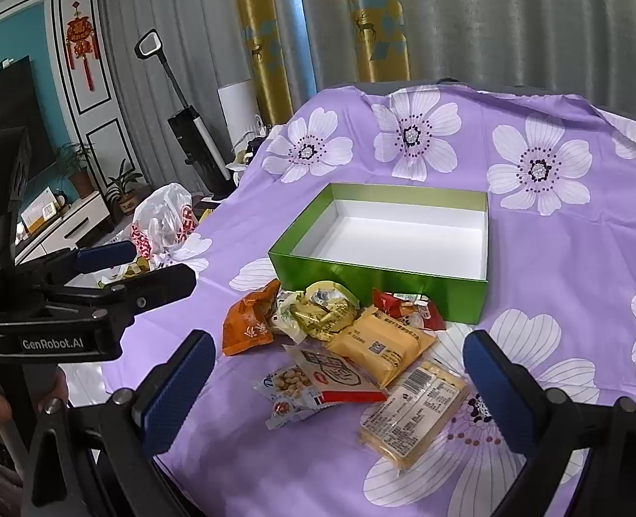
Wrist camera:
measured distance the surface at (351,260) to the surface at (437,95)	43.7 cm.
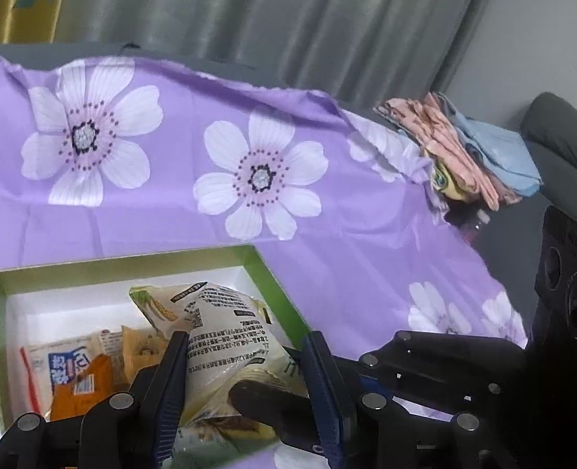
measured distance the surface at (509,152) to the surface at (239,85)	84.2 cm.
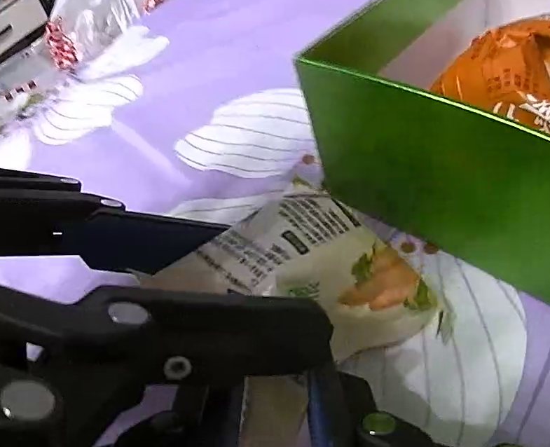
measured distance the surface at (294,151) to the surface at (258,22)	16.1 cm.
